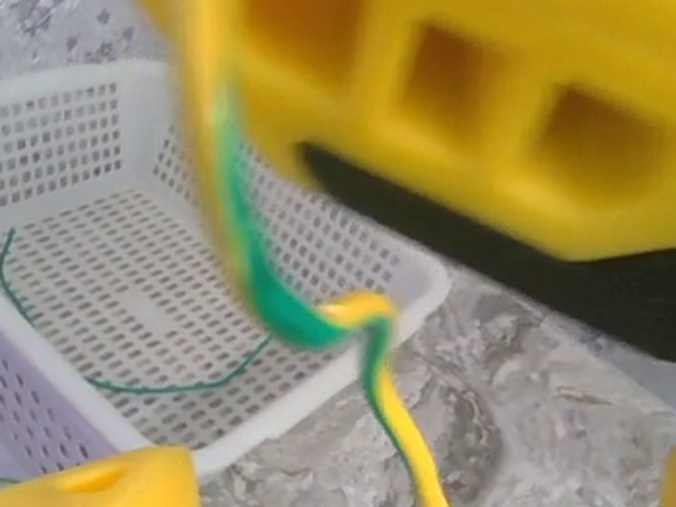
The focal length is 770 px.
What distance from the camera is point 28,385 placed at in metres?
0.433

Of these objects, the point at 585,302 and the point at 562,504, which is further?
the point at 562,504

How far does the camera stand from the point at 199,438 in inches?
20.28

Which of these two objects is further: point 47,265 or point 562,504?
point 47,265

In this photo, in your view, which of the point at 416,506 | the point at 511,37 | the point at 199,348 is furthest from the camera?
the point at 199,348

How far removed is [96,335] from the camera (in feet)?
1.830

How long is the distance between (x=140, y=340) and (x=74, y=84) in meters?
0.217

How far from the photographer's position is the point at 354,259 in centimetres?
58.5

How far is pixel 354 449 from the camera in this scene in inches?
21.38

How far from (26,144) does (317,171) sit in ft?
1.976

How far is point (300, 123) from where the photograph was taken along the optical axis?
0.199ft

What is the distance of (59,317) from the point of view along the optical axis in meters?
0.562

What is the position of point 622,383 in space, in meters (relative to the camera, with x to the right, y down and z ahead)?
(0.252, 0.116, 0.661)

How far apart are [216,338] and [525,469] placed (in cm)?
24.9

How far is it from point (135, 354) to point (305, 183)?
513mm

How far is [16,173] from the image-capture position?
2.014 ft

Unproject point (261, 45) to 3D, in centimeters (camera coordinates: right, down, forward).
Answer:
(-0.6, -1.6, 6.0)

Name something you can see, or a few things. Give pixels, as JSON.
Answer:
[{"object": "yellow-green cable", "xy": [232, 185]}]
